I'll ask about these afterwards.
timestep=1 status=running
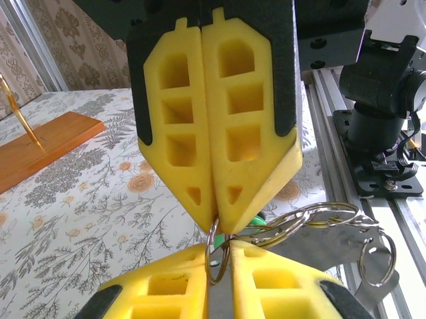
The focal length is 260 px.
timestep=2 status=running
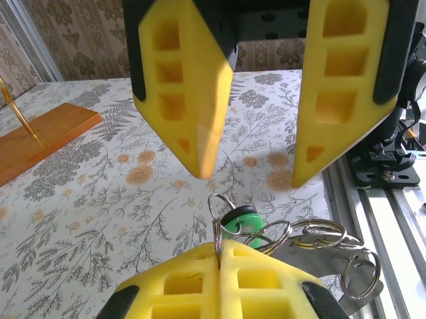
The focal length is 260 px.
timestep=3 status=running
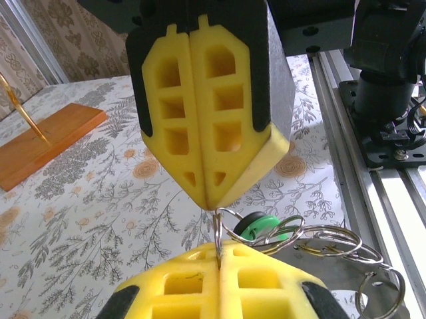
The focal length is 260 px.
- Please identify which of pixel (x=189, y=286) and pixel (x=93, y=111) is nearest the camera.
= pixel (x=189, y=286)
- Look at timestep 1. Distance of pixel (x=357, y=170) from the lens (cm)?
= 33.8
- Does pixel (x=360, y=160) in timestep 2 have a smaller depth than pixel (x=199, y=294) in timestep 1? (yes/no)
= no
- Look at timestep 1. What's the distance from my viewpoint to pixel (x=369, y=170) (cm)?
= 33.3
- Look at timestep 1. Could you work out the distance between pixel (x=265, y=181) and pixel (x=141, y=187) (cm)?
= 32.3
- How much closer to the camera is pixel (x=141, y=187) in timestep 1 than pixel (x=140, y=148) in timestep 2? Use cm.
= 5.7
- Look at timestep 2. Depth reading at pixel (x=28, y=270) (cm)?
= 28.4
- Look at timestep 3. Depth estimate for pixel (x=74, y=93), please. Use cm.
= 64.5
